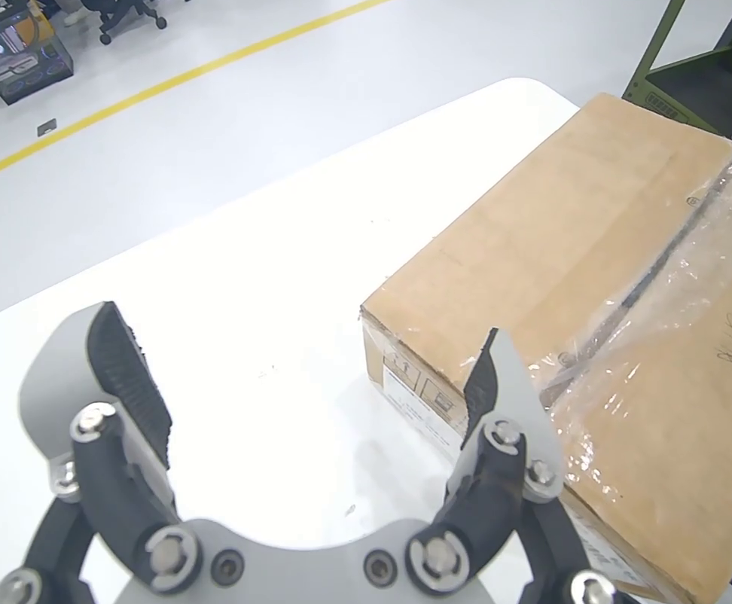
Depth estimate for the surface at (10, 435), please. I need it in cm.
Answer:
35.8 centimetres.
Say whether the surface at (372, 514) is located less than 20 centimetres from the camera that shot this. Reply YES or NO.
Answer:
NO.
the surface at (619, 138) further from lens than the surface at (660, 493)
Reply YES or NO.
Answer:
YES.
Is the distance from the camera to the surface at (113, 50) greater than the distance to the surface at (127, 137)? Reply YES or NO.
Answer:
YES.
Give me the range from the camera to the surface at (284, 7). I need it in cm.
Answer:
215.9 centimetres.
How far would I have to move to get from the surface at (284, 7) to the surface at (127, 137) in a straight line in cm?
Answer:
131.6 centimetres.
